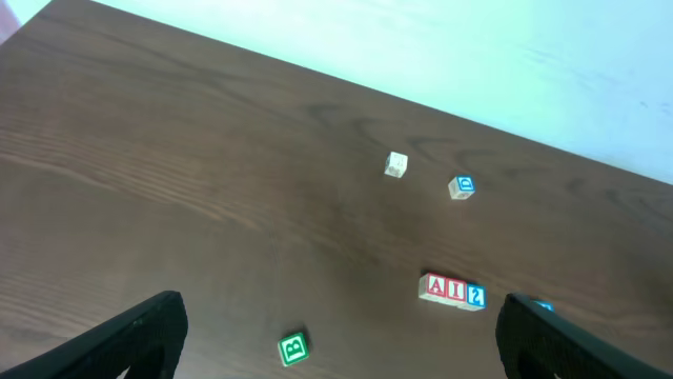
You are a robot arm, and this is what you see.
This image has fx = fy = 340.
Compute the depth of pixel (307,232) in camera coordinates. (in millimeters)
Roughly 515mm.
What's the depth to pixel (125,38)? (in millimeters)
Roughly 616mm.
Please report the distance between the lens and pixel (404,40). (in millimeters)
Roughly 613mm.
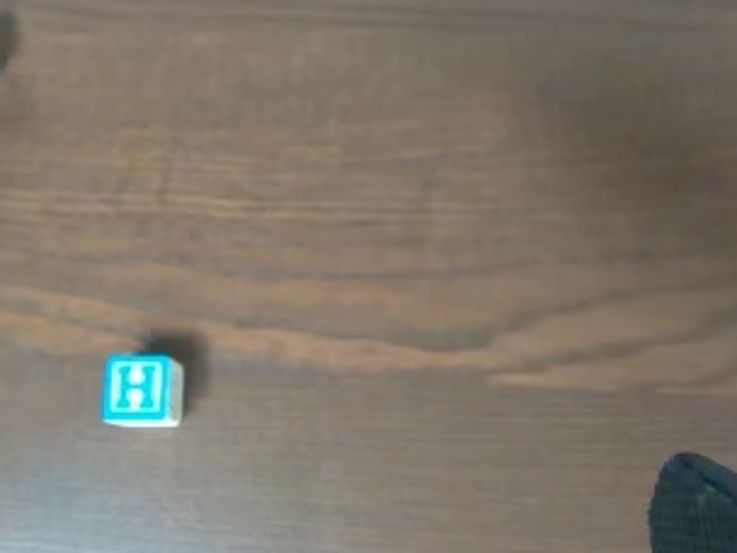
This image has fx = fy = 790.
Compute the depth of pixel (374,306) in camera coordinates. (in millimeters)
Roughly 395mm.
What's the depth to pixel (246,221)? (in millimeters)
Roughly 405mm.
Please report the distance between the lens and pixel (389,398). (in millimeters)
Roughly 384mm.
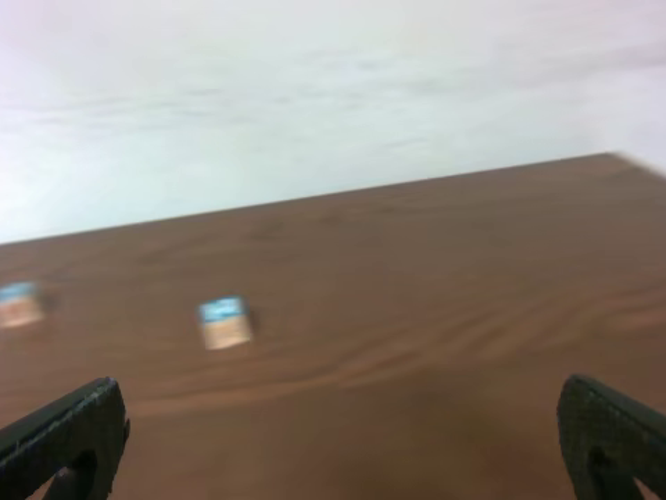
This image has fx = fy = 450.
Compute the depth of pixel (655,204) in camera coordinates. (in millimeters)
Roughly 534mm.
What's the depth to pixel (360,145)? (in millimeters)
Roughly 634mm.
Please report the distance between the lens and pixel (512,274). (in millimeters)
Roughly 441mm.
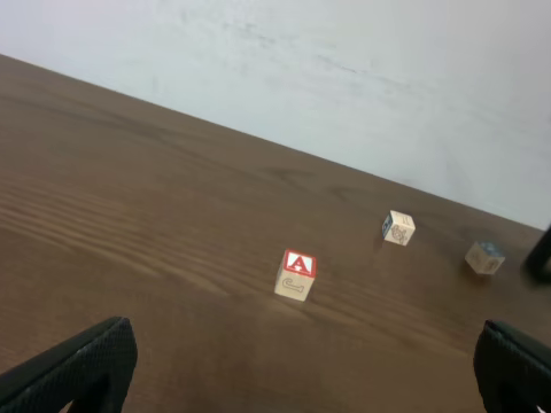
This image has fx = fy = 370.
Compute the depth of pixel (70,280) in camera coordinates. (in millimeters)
Roughly 296mm.
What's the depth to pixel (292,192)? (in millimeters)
Roughly 498mm.
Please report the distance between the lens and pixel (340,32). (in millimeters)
Roughly 554mm.
